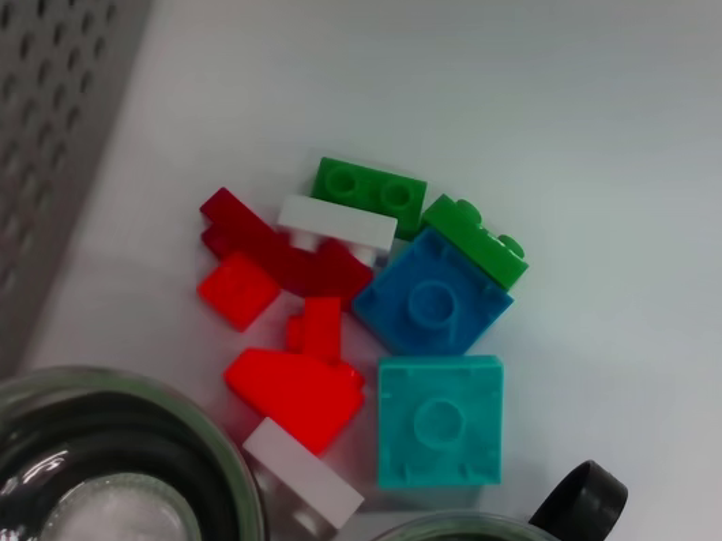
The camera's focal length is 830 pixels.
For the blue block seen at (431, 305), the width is 1.3 in.
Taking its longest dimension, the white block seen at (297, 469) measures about 1.2 in.
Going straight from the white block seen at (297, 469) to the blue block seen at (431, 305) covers 2.2 in.
